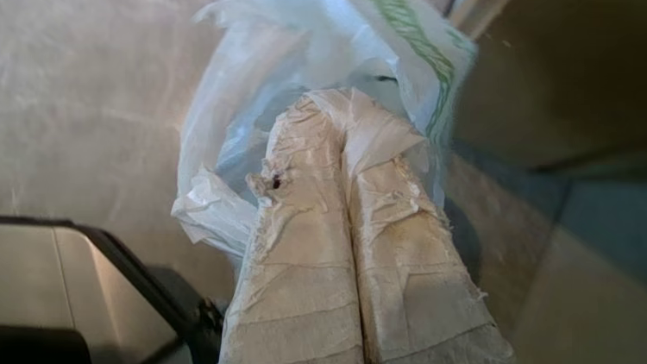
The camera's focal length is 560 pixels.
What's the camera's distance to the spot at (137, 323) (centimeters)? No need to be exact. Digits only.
52
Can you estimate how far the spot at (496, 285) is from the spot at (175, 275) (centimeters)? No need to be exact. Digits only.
45
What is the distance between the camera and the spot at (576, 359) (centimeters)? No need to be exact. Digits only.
82
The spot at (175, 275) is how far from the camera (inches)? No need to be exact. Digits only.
31
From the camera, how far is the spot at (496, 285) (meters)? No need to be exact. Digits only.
0.82
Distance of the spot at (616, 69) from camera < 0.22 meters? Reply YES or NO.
NO
